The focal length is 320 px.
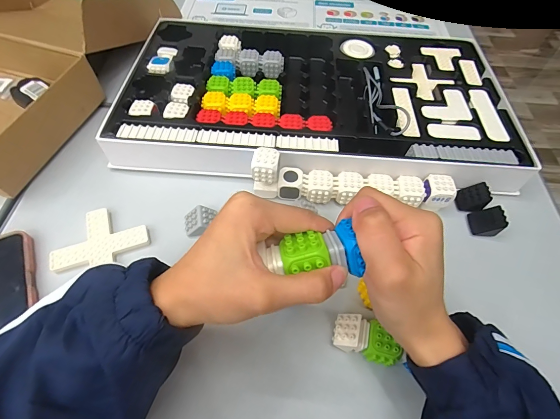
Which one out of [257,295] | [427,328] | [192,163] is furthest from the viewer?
[192,163]

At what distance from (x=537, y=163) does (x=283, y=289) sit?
38.9 centimetres

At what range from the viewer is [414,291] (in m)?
0.184

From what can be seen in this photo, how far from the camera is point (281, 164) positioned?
0.395 metres

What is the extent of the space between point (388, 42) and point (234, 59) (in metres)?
0.259

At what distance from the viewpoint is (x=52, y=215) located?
384 mm

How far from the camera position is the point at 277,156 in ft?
1.192

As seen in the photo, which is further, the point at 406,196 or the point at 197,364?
the point at 406,196

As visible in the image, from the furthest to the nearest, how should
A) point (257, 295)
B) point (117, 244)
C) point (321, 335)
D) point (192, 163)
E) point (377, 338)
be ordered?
point (192, 163), point (117, 244), point (321, 335), point (377, 338), point (257, 295)

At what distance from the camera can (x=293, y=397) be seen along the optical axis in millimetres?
296

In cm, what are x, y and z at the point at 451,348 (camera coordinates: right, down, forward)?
(11.0, 8.9, 20.2)

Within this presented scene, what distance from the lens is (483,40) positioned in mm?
1851

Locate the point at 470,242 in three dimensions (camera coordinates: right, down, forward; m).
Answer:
(0.236, 0.041, 0.391)

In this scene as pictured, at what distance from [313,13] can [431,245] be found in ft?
2.057

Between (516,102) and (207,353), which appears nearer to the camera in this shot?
(207,353)

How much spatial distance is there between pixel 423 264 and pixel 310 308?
0.177 metres

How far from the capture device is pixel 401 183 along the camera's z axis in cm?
39.4

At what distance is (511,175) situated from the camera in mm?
392

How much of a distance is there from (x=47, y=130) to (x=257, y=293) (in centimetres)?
39.2

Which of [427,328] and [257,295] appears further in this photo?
[427,328]

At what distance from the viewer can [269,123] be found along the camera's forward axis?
1.394ft

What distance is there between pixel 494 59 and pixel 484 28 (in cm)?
25.8

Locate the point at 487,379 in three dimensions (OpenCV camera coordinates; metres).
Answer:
(0.128, 0.105, 0.194)
